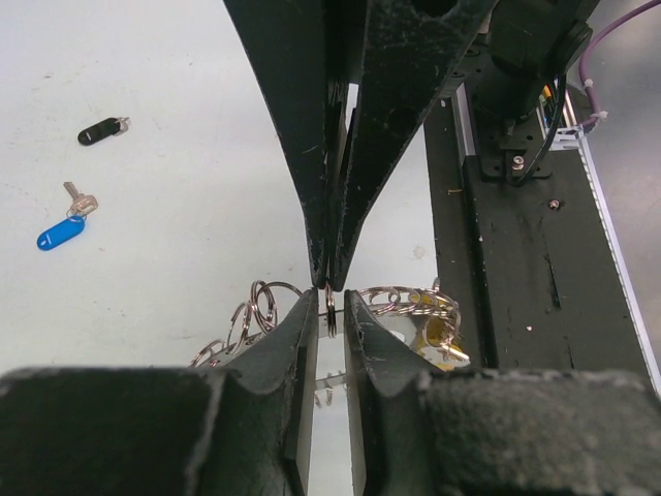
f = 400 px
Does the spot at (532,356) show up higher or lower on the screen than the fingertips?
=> lower
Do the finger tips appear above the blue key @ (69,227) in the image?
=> no
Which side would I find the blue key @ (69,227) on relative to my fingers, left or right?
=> left
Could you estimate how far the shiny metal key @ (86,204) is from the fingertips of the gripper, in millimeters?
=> roughly 368 millimeters
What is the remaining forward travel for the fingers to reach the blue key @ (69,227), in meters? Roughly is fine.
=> roughly 0.19 meters
